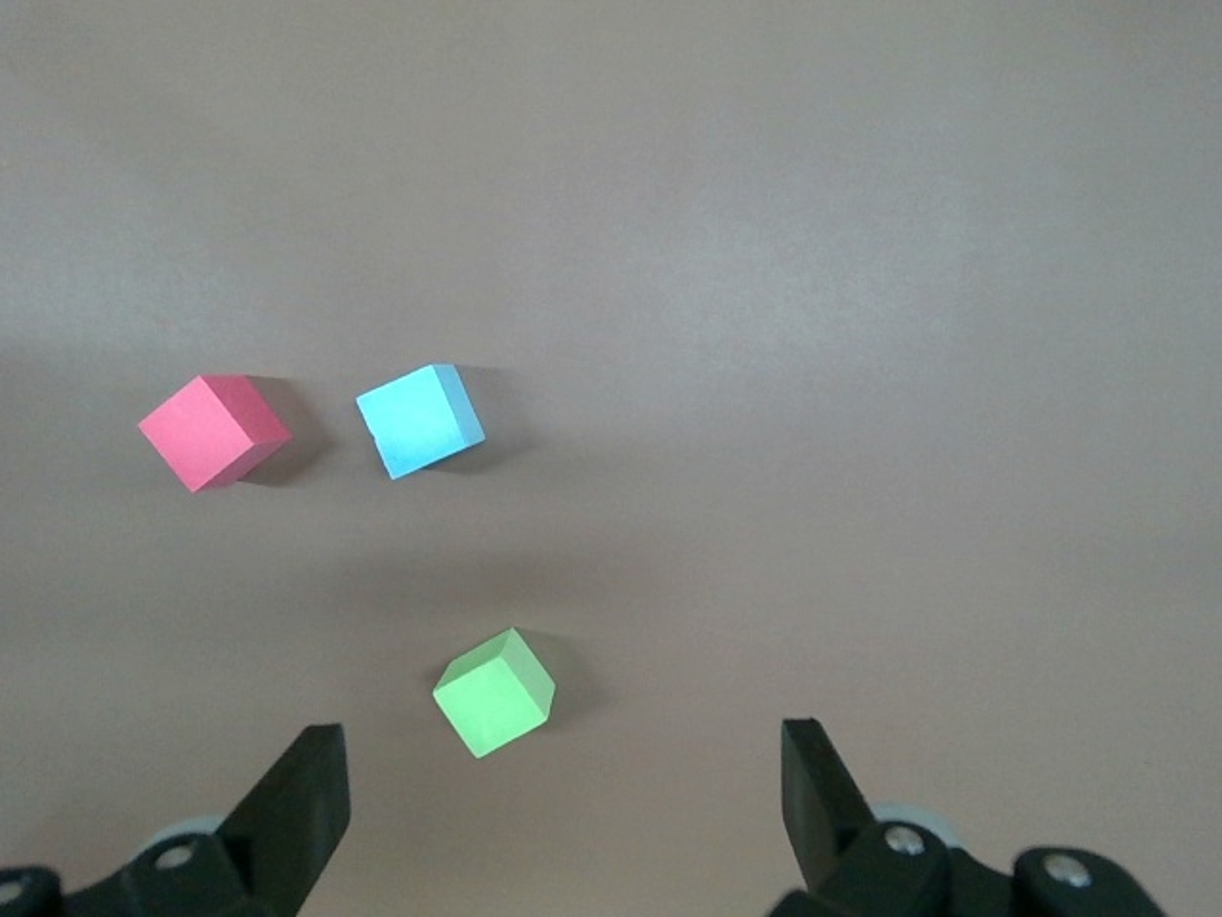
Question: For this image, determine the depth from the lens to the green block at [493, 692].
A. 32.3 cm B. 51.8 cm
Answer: B.

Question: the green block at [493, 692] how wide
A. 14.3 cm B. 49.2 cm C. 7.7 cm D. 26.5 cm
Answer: C.

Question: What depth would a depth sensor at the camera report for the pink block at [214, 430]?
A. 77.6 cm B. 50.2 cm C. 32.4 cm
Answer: B.

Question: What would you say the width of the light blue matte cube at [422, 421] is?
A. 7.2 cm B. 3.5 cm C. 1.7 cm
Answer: A.

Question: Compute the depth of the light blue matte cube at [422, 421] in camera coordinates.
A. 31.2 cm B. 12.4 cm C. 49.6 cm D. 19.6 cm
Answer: C.

